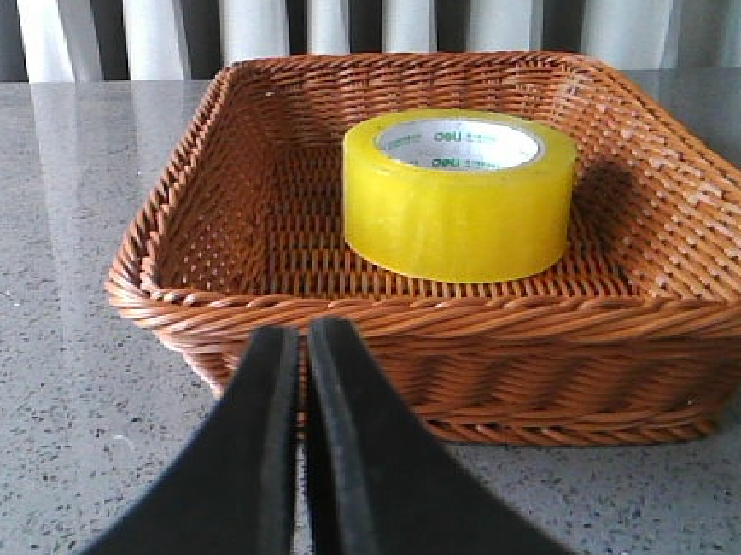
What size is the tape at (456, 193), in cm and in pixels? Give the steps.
Real size ≈ 10.5 cm
Edges: (344, 196), (571, 196)
Size in the image = 571 - 344 = 227 px
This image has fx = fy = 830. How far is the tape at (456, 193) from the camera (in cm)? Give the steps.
Depth = focal length · real size / size in the image = 830 · 10.5 / 227 = 38.4 cm
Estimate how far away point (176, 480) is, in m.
0.074
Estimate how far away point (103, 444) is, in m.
0.302
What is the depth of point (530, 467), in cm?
28.8
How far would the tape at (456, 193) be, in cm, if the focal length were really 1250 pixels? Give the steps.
Depth = focal length · real size / size in the image = 1250 · 10.5 / 227 = 57.8 cm
